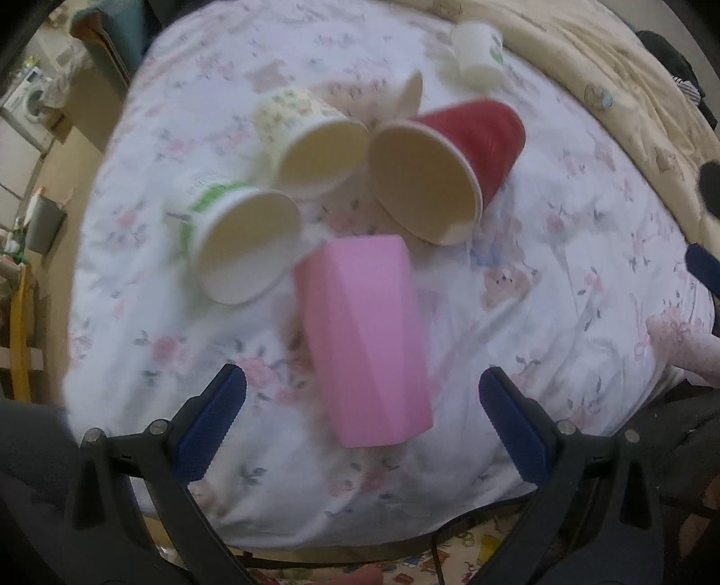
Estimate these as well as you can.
Find the real distance, not the image one, between the pink cup @ (364, 338) and pixel (466, 428). A rough figure will do. Answer: 96 millimetres
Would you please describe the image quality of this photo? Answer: The photo is somewhat soft and blurry, with dark corners.
Where along the depth axis is pixel (492, 260), counting from the camera? A rough figure will do. Answer: 185 millimetres
Which is further into the scene, pixel (346, 298) or pixel (466, 428)? Answer: Pixel (466, 428)
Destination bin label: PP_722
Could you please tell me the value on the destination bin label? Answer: PP_722
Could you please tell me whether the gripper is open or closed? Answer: The gripper is open, with a wide gap between its fingers.
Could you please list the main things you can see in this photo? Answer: There are several paper cups, a pink faceted object, a floral sheet, a cream patterned cloth and gripper fingers.
Tell me how far into the scene the pink cup @ (364, 338) sits, measured from the camera. A rough figure will do. Answer: 116 millimetres
